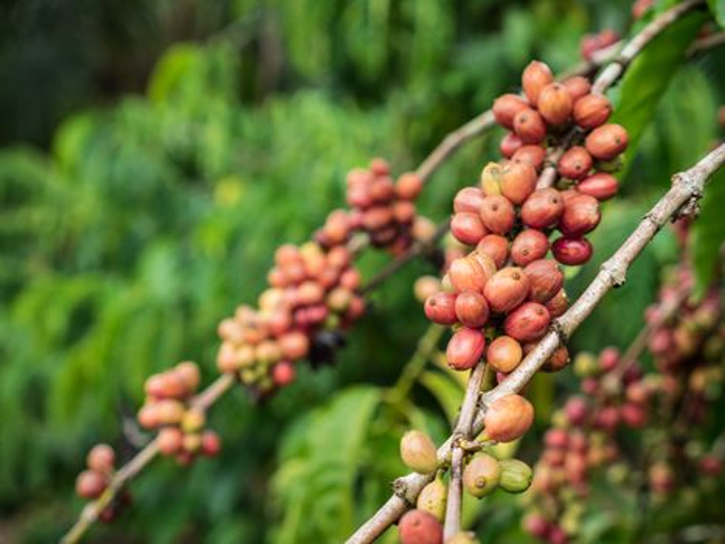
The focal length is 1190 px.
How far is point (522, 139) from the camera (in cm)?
38.4
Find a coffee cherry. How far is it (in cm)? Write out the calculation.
Location: (508, 418)
Endpoints: (486, 434), (530, 403)
Apparent span = √((530 - 486)² + (434 - 403)²) = 54 px
True span ≈ 1.4 cm
Distance from the camera = focal length · true span / apparent span = 1190 · 1.4 / 54 = 30.9 cm
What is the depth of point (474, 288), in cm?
33.8
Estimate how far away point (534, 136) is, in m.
0.38
